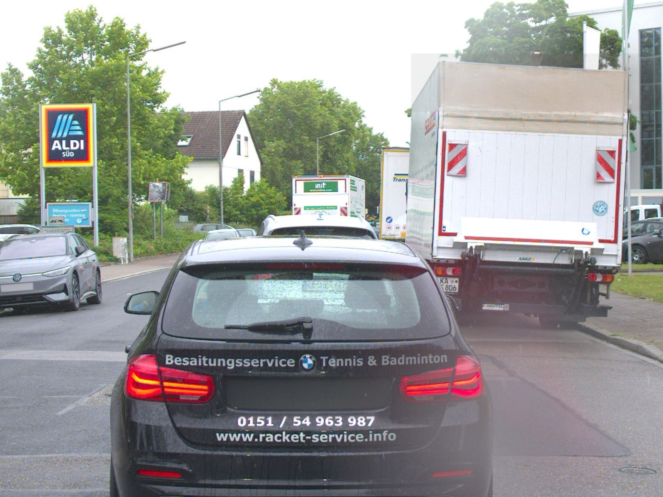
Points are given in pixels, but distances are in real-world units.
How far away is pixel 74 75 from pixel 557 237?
4902 centimetres

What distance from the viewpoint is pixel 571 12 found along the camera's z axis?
76.6 metres

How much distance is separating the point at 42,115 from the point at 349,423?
6184 cm

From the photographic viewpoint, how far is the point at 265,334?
21.7 ft

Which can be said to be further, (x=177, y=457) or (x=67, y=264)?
(x=67, y=264)

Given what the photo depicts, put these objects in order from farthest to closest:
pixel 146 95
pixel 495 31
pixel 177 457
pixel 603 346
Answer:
1. pixel 495 31
2. pixel 146 95
3. pixel 603 346
4. pixel 177 457

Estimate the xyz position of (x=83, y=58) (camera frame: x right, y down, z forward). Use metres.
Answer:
(-11.70, -8.92, 66.90)

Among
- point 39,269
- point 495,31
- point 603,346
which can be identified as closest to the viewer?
point 603,346

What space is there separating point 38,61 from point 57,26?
2.05m

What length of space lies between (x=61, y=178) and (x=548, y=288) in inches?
1879

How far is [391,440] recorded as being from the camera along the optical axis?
19.0 ft

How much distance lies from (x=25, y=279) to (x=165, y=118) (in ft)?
137

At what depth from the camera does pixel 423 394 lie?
19.2 ft

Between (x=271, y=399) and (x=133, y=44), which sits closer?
(x=271, y=399)

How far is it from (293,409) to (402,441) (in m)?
0.46

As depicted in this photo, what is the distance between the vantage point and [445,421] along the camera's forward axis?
19.1 feet

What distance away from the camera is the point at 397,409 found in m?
5.84

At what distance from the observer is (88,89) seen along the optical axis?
217 ft

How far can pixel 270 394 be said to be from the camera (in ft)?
19.1

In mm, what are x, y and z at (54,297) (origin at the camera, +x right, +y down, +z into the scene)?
(-5100, 887, 26082)

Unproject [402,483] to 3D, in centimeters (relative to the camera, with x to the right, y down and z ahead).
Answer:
(29, 96, 584)

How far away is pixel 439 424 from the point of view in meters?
5.80

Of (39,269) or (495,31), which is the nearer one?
(39,269)
